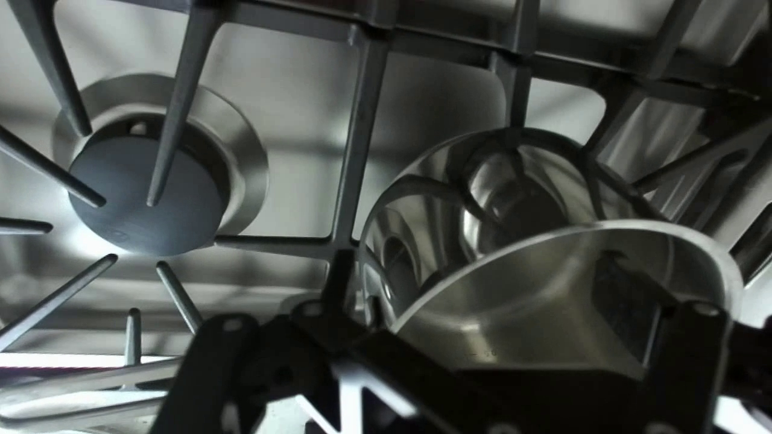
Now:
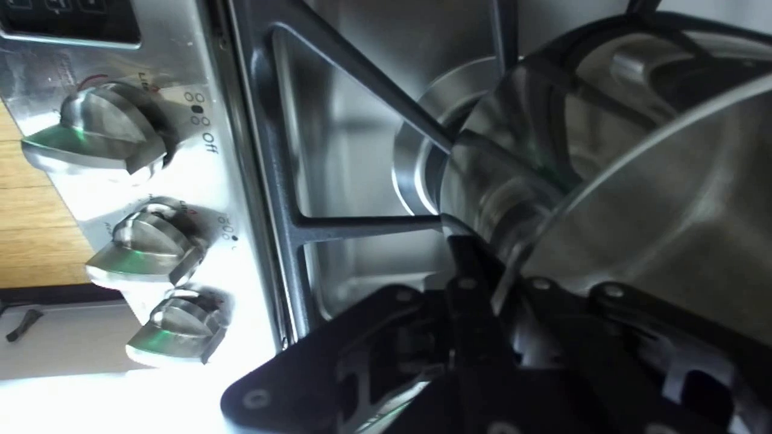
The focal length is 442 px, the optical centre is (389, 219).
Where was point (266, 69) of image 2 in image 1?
out of view
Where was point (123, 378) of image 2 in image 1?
out of view
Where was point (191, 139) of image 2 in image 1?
out of view
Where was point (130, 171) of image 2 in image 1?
out of view
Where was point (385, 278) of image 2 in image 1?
[67, 279]
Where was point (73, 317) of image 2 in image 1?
out of view
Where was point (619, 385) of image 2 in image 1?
on the gripper
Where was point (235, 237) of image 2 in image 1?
out of view
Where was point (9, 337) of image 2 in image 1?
out of view
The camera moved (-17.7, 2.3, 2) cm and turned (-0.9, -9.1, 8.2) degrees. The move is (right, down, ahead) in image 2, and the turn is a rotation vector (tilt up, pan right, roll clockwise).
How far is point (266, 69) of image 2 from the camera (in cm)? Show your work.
Match in image 1: out of view, so can't triangulate
Estimated depth: about 19.2 cm
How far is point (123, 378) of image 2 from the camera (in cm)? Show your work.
Match in image 1: out of view, so can't triangulate
Estimated depth: about 129.3 cm
